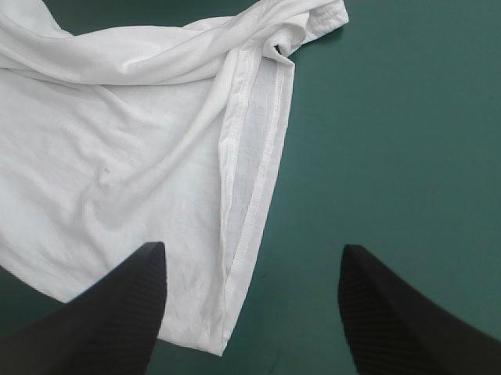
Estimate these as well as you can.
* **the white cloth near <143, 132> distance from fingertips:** 25.5 centimeters
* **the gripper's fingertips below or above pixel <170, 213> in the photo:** below
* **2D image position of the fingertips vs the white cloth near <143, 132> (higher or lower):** lower
